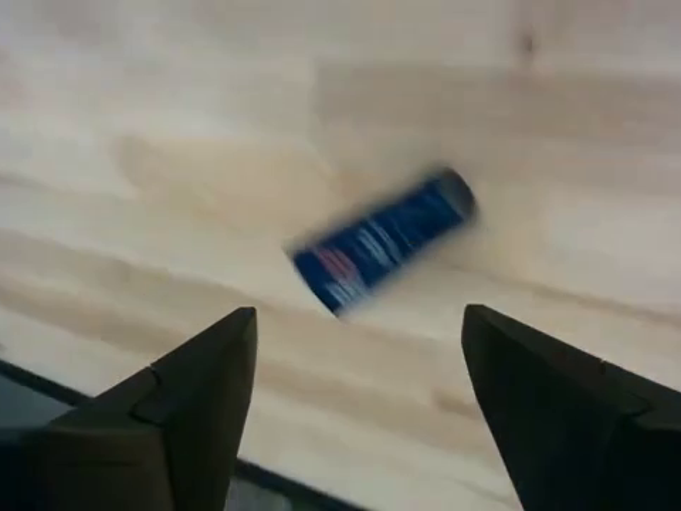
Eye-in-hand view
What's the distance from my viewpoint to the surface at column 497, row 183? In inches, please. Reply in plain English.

Its depth is about 8.2 inches.

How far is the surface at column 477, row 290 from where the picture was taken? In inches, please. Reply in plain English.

Depth: 9.0 inches.

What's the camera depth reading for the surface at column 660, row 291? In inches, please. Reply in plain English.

It's 7.8 inches away.

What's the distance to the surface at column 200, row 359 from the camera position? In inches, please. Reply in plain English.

That's 3.1 inches.

